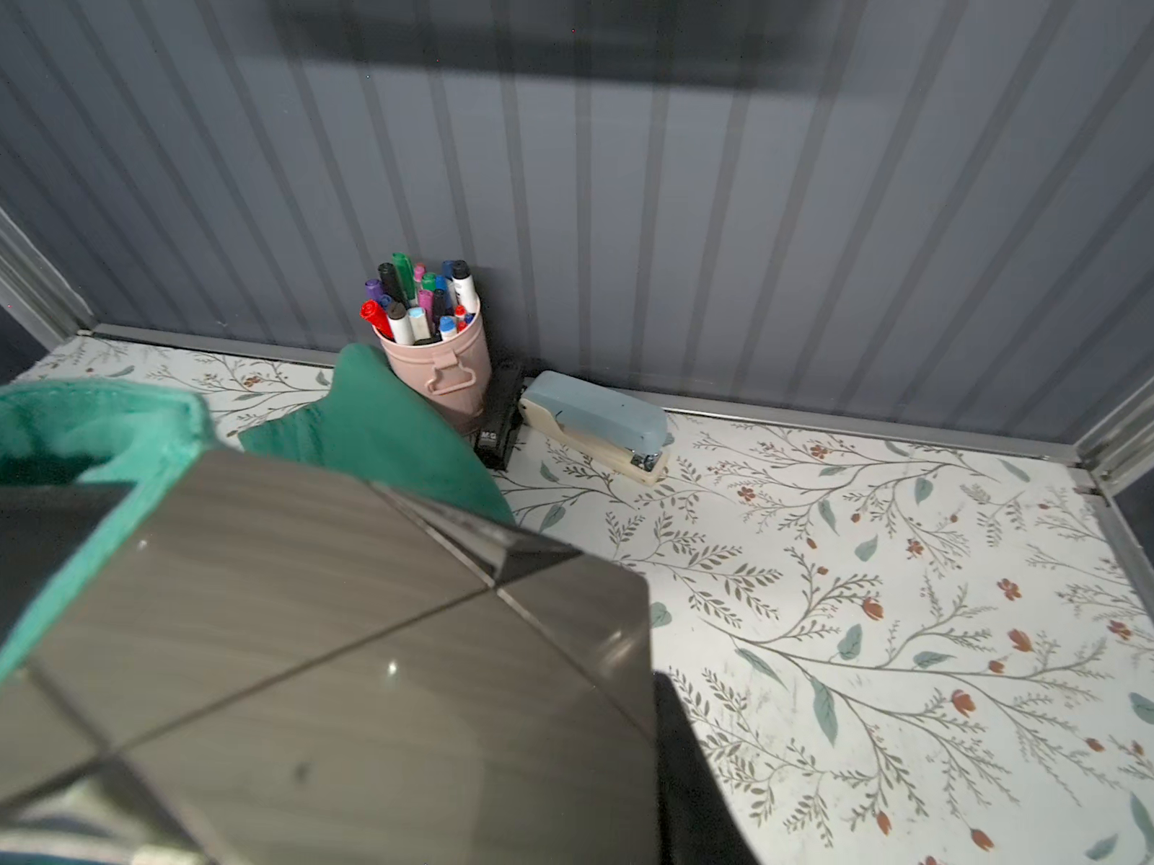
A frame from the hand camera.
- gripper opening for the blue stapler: 3 inches
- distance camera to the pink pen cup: 16 inches
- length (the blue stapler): 6 inches
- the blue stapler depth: 17 inches
